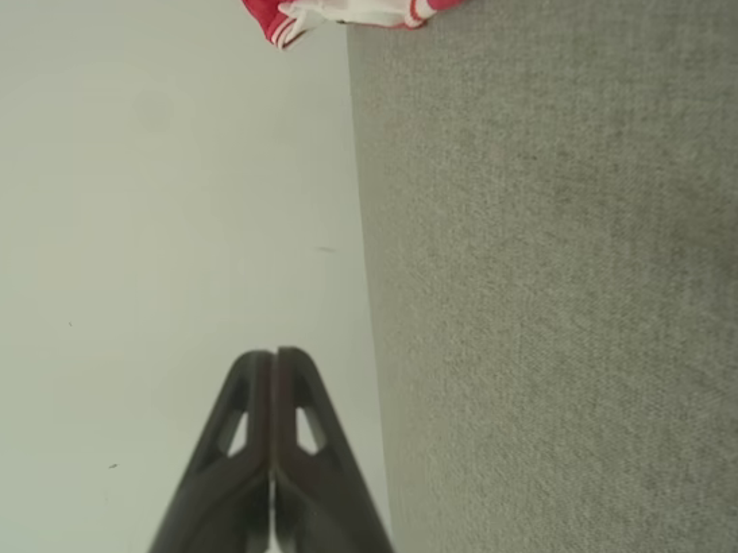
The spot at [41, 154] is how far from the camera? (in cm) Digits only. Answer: 50.7
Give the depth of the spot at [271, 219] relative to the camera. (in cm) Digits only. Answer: 56.2
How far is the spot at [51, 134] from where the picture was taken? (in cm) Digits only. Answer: 50.6
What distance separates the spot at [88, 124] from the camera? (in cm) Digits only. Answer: 51.2
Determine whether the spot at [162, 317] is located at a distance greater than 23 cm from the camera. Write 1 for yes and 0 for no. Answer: 1
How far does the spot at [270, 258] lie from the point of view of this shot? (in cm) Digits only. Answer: 56.9
